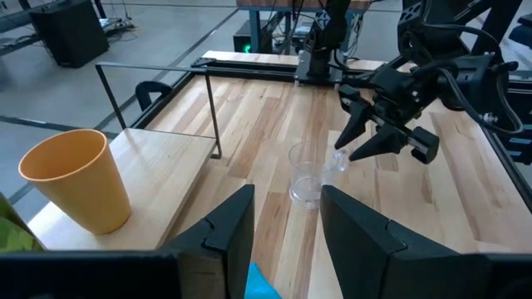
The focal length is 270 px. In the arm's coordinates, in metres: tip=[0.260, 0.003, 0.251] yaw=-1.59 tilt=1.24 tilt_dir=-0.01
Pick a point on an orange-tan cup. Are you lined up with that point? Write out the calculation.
Orange-tan cup: pixel (67, 165)
Where the gripper would land if lowered straight down: below the image
Error right in the image ≈ -0.260 m
Error up in the image ≈ 0.171 m
Image right, in the arm's axes = (cos(yaw), sin(yaw)) = (cos(-1.59), sin(-1.59)) = (-0.019, -1.000)
Image up, in the arm's axes = (-sin(yaw), cos(yaw)) = (1.000, -0.019)
Move = error right × image right + error up × image up = -0.260 × (-0.019, -1.000) + 0.171 × (1.000, -0.019) = (0.176, 0.257) m
Target = tip + move = (0.260, 0.003) + (0.176, 0.257) = (0.436, 0.260) m
Distance to move = √(0.176² + 0.257²) = 0.311 m
Lined up (within 0.02 m)? 0.311 ≥ 0.02, so no
